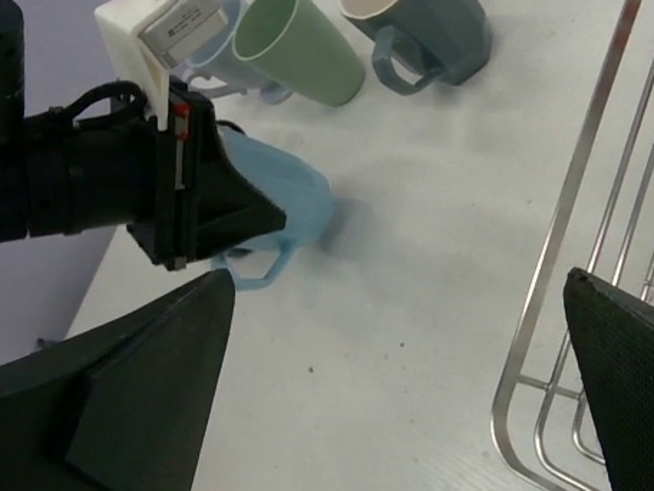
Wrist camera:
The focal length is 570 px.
(1) Tell me how far the end effector's fingertips are from the tilted light blue cup near <287, 198>. I need it in cm.
Solution: roughly 26.8 cm
